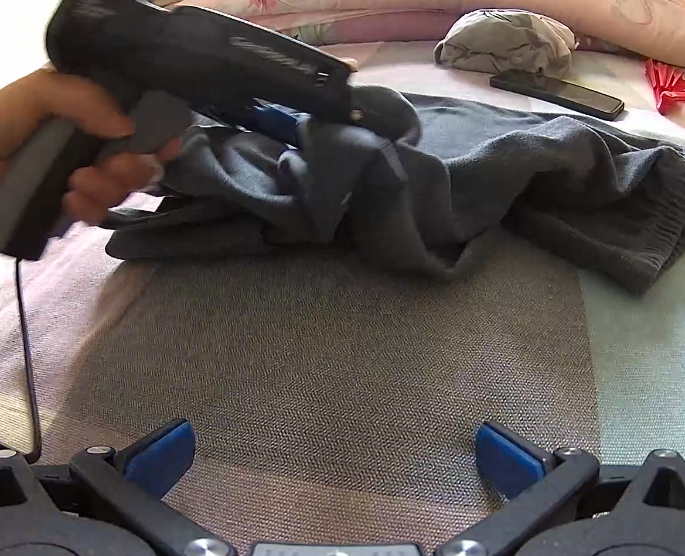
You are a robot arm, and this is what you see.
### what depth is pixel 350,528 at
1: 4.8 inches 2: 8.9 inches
1

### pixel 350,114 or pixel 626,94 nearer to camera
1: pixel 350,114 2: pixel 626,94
1

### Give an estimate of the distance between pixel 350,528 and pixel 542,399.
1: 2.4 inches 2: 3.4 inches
2

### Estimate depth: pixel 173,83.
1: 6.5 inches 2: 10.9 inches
1

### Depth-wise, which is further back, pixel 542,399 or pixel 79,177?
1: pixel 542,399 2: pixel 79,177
2

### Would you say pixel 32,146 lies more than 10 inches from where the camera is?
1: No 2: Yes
1

